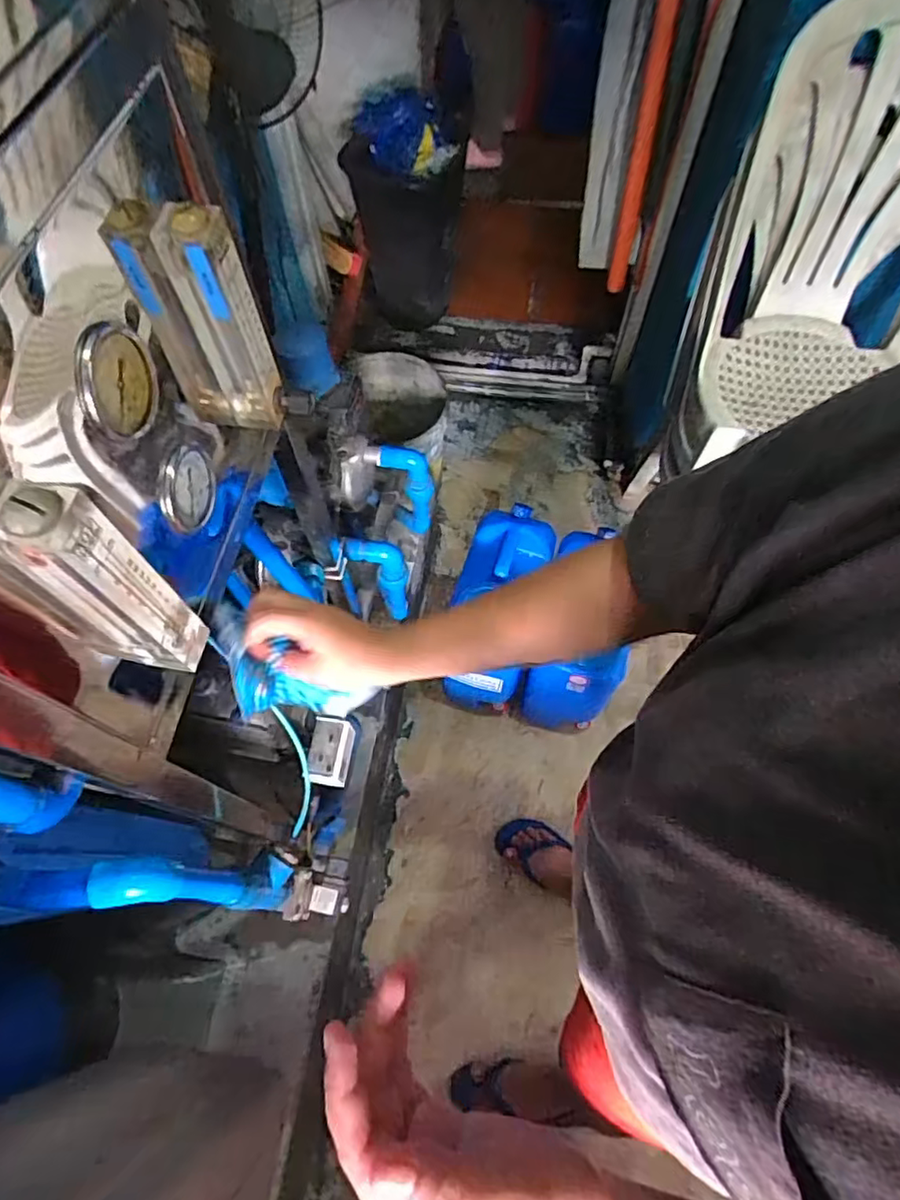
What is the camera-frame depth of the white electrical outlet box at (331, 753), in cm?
83.1
